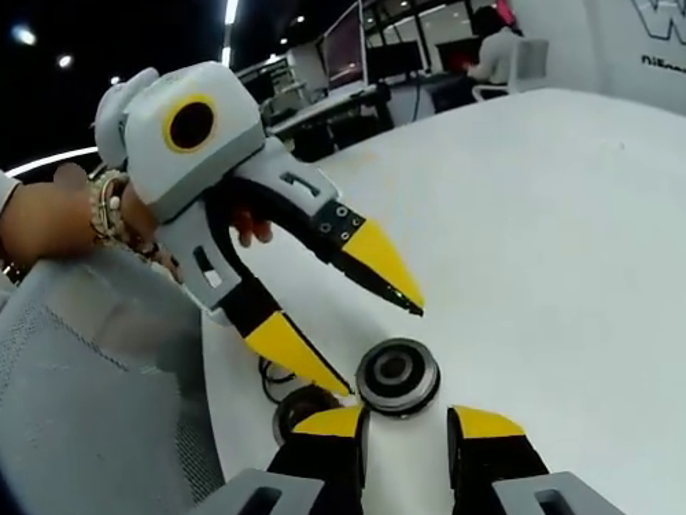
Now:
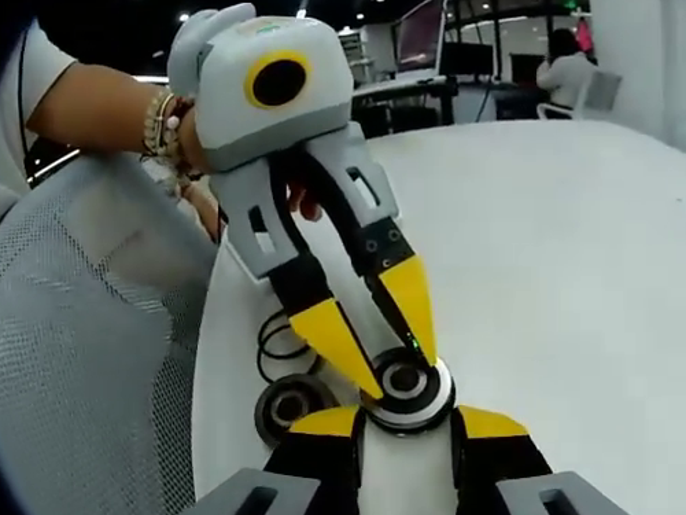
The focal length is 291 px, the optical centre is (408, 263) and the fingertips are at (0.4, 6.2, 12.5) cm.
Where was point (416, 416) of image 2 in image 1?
[410, 396]
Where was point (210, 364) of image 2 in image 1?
[222, 403]
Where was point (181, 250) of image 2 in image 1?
[166, 310]
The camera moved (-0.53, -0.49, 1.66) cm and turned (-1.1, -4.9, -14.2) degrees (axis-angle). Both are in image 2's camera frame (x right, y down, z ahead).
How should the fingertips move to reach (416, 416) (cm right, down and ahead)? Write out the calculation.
Same point in image 1: (410, 396)
Lens distortion: too large to triangulate
Depth by eye ≈ 11.0 cm
Right of the camera ≈ 0.3 cm
Down from the camera ≈ 6.4 cm
From the fingertips = (right, down, depth) − fingertips = (0.3, 6.4, 11.0) − (0.4, 6.2, 12.5) = (-0.1, 0.2, -1.5) cm
Between the fingers? yes
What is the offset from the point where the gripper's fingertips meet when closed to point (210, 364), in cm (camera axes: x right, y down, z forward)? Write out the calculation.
Same point in image 1: (222, 403)
Lens distortion: too large to triangulate
Depth by eye ≈ 15.2 cm
Right of the camera ≈ -13.2 cm
Down from the camera ≈ 6.7 cm
From the fingertips = (right, down, depth) − fingertips = (-13.2, 6.7, 15.2) − (0.4, 6.2, 12.5) = (-13.6, 0.5, 2.7) cm
Between the fingers? no
